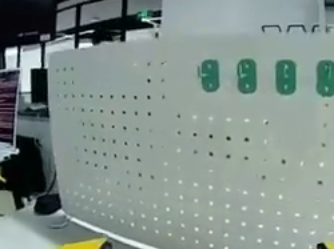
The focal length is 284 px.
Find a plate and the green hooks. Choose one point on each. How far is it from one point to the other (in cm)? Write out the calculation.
Plate: at (261, 167), depth ≈ 37.3 cm
Green hooks: at (286, 77), depth ≈ 34.5 cm
Gap across the image ≈ 12.0 cm
Depth gap = 37.3 - 34.5 = 2.8 cm
Straight-line distance = √(gap across the image² + depth gap²) = √(12.0² + 2.8²) = 12.3 cm
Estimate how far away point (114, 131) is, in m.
0.461
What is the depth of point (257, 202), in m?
0.381
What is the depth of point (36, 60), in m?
4.805
